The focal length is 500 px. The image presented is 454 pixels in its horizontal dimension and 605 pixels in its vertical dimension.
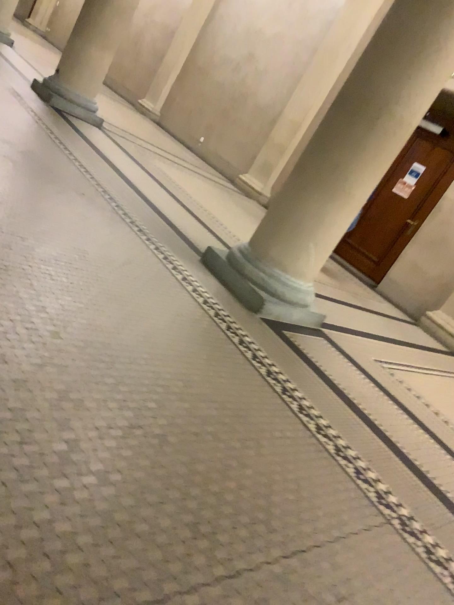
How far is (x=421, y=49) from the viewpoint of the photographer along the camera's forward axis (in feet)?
9.50

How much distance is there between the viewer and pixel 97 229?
116 inches

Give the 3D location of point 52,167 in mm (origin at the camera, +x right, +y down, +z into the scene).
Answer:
(-1219, -897, 3520)

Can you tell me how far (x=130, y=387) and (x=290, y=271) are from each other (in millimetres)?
1905

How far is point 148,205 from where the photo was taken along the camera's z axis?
13.1 ft

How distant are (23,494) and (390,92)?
9.35ft

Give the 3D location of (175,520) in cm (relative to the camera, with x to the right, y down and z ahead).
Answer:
(-13, 58, 130)

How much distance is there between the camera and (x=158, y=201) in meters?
4.27

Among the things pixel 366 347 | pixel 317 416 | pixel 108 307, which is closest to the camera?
pixel 108 307

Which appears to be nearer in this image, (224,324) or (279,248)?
(224,324)

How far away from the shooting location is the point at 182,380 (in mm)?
1947

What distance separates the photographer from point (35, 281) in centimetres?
202

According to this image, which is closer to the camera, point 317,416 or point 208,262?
point 317,416

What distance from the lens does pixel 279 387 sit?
237 cm

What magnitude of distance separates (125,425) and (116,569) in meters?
0.48

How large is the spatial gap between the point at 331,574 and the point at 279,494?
28 cm

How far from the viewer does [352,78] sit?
3.09 metres

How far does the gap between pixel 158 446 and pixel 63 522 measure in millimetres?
429

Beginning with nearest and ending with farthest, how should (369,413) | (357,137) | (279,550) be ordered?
1. (279,550)
2. (369,413)
3. (357,137)

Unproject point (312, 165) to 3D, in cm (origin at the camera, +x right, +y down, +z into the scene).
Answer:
(55, -84, 323)

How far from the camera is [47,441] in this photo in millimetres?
1302

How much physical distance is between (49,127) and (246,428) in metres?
3.74

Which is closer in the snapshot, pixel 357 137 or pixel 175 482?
pixel 175 482
